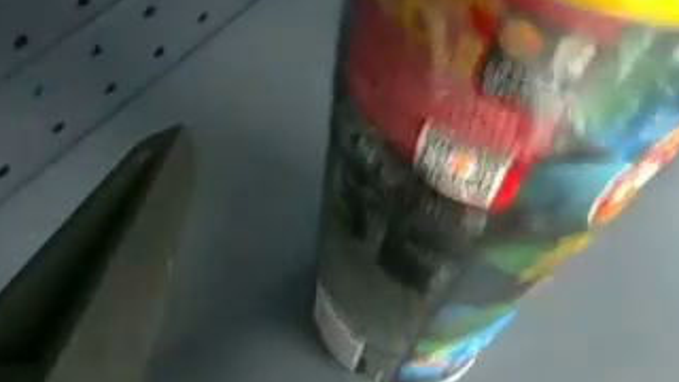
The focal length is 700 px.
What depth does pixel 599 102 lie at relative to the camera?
0.084m

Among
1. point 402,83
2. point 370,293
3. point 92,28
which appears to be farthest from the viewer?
point 92,28

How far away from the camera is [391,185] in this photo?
12.4 cm

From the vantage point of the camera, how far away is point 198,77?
0.308m

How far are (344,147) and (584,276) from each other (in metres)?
0.169

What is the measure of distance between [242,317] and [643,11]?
0.210m

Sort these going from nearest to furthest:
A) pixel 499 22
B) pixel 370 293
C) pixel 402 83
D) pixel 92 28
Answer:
pixel 499 22 < pixel 402 83 < pixel 370 293 < pixel 92 28

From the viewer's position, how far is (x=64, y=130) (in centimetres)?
27.6

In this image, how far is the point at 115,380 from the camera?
95 mm

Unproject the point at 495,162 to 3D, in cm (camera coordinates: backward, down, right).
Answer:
(-10.1, -0.4, 2.3)

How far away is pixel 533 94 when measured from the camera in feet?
0.280

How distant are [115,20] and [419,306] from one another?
16.7 centimetres

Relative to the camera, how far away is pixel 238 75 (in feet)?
1.019

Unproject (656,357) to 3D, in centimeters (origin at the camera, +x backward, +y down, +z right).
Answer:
(-25.1, 6.3, 11.9)

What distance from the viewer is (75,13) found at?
0.244 meters

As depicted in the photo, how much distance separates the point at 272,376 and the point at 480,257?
140 millimetres

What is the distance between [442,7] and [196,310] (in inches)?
7.77

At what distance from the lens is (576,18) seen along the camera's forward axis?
0.072m

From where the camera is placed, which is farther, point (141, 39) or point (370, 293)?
point (141, 39)

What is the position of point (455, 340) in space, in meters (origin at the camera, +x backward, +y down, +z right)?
(-0.180, 0.039, 0.030)

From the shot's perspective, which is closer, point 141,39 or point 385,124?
point 385,124

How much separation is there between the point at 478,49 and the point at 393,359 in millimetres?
139

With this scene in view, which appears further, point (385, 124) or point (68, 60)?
point (68, 60)
